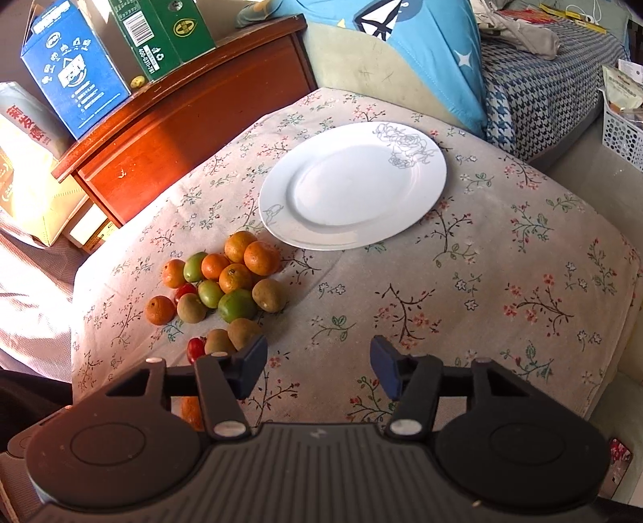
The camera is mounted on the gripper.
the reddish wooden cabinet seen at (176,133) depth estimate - 42.0 cm
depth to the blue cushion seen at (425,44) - 25.0 cm
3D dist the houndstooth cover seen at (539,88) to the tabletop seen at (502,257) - 43.5 cm
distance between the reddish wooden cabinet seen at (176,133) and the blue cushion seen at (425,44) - 39.5 cm
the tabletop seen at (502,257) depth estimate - 21.2 cm
